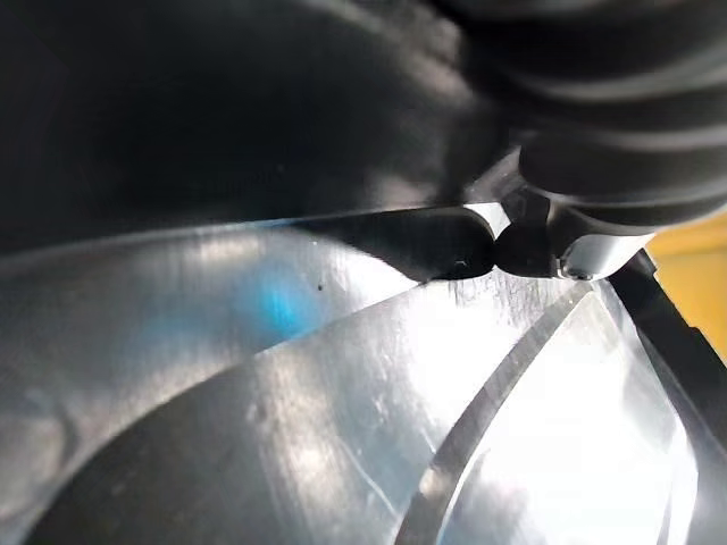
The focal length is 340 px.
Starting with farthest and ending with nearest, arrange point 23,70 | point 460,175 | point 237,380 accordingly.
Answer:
point 460,175
point 237,380
point 23,70

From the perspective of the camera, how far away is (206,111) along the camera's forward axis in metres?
0.058

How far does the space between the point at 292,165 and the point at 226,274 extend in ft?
0.081

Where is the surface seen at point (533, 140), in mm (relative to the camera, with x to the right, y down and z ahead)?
(29, -26, 63)

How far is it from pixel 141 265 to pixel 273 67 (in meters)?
0.037

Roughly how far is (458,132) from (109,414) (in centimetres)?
8.5

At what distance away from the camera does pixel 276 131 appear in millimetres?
62

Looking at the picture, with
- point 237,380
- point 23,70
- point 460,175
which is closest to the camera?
point 23,70

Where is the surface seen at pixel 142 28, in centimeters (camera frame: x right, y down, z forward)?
(-2.1, -2.3, 3.1)

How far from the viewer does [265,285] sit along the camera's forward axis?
0.229ft

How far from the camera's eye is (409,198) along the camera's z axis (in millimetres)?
91

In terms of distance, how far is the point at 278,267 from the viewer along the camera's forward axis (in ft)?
0.240

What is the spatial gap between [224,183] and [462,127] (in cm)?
5.7

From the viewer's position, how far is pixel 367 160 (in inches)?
2.68

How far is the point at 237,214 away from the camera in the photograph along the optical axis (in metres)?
0.065

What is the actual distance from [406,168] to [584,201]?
0.038 metres

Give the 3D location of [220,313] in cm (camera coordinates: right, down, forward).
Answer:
(-2.8, 0.5, 6.3)

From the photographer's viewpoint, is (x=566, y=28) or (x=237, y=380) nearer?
(x=566, y=28)

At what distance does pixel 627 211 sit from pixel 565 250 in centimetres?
2.3

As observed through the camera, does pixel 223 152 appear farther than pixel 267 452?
No

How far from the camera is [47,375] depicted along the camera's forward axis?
0.141 ft

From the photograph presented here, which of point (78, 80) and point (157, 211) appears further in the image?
point (157, 211)

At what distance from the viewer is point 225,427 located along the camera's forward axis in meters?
0.062
